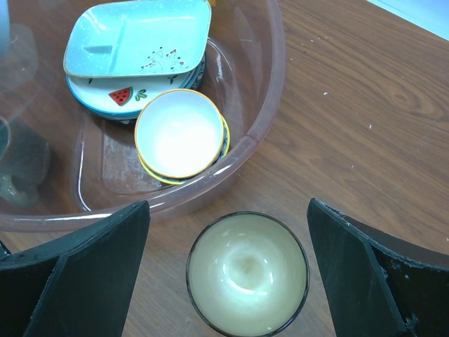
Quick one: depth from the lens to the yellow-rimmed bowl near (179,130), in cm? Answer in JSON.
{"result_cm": 35.2}
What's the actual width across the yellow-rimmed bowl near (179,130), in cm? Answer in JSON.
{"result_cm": 11.1}
